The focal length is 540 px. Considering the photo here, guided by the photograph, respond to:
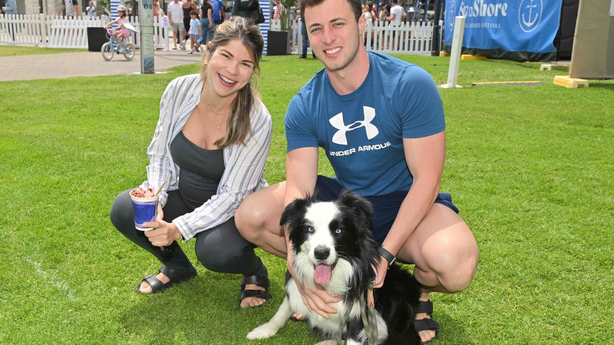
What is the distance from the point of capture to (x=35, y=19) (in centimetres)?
2217

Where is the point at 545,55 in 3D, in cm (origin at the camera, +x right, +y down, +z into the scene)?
(685, -338, 1582)

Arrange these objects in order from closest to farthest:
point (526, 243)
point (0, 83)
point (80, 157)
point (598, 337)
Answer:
point (598, 337)
point (526, 243)
point (80, 157)
point (0, 83)

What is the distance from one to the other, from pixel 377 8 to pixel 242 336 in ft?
117

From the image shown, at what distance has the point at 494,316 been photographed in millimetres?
3170

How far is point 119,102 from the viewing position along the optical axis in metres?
8.94

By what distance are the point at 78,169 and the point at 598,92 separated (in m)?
8.96

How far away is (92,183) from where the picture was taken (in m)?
5.18

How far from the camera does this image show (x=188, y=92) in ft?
10.8

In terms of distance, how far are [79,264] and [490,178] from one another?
3.93m

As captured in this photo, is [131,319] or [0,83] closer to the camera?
[131,319]

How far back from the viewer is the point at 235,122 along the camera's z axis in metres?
3.13

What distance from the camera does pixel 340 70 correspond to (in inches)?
111

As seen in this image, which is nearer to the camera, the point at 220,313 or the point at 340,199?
the point at 340,199

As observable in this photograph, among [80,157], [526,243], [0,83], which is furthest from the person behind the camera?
[0,83]

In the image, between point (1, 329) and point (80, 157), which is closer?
point (1, 329)

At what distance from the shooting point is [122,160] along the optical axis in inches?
231

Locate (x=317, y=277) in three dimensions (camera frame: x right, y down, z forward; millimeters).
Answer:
(48, 474, 2428)

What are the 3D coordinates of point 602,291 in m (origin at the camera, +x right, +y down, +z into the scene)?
(1.84, 0.75, 3.43)

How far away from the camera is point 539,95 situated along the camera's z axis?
978 centimetres

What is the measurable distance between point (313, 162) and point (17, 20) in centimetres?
2368

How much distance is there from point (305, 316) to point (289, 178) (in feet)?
2.42

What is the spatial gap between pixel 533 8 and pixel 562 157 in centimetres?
1071
